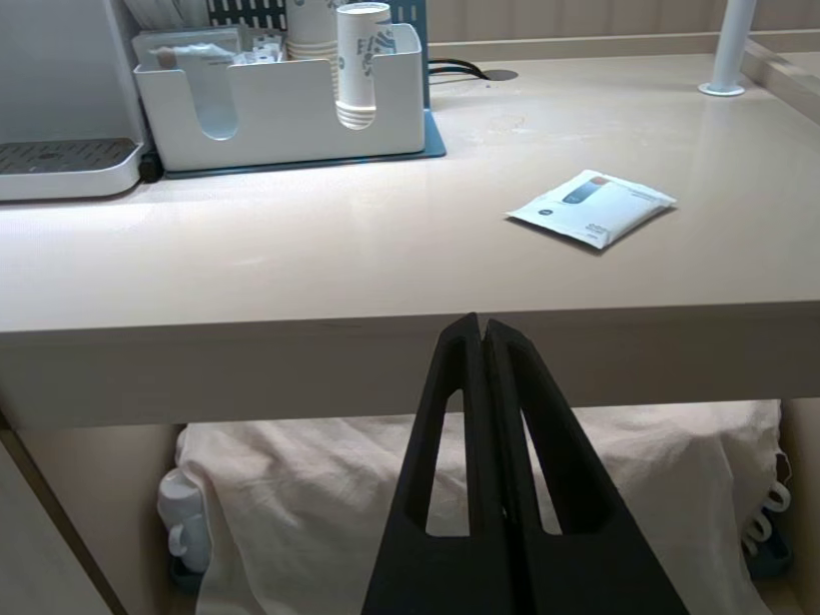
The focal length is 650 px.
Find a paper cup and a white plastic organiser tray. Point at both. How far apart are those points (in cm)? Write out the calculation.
Paper cup: at (366, 33), depth ≈ 62.8 cm
White plastic organiser tray: at (290, 131), depth ≈ 66.4 cm
Offset across the image ≈ 11.5 cm
Depth offset = 66.4 - 62.8 = 3.6 cm
Total distance = sqrt(offset across the image^2 + depth offset^2) = sqrt(11.5^2 + 3.6^2) = 12.1 cm
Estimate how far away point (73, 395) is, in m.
0.507
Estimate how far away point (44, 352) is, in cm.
47.9
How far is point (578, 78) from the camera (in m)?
0.907
